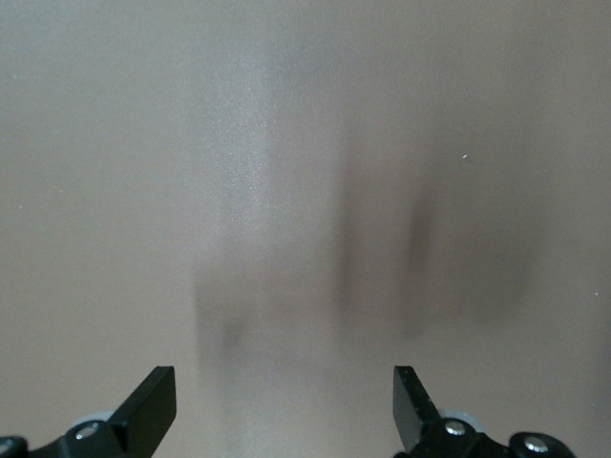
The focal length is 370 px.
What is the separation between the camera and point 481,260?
0.18 m

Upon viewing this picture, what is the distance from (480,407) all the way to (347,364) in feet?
0.24

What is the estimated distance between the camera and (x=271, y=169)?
0.17 metres

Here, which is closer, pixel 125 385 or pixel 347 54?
pixel 347 54

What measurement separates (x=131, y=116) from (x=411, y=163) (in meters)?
0.13

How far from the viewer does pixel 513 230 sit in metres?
0.17

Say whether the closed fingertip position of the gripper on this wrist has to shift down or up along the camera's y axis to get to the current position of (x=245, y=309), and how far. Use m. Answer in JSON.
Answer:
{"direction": "up", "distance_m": 0.023}

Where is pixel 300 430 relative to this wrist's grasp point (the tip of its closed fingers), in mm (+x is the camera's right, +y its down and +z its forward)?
(6, 45, 35)

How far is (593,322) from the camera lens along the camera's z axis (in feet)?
0.59

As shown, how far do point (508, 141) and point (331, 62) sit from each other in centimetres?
8.8

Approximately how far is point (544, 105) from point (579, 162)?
0.03 meters

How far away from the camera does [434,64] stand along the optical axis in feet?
0.53

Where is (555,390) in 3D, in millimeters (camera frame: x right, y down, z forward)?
(127, 81, 188)

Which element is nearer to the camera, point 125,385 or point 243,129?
point 243,129

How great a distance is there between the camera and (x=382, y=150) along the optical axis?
17.1 centimetres

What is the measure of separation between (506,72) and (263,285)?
0.15 metres

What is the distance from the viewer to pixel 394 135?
16.9cm

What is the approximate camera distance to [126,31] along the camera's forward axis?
0.17 m

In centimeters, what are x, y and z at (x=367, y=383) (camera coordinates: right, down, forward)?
(3.1, 7.8, 19.3)

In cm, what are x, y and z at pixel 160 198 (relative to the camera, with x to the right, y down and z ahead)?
(-7.2, -1.7, 18.0)

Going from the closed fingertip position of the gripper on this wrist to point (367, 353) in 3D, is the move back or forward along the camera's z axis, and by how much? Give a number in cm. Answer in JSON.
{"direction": "forward", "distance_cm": 2.5}

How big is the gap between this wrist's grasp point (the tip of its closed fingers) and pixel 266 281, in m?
0.04

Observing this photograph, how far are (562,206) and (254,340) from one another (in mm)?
163

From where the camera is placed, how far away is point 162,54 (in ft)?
0.55

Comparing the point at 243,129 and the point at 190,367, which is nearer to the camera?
the point at 243,129
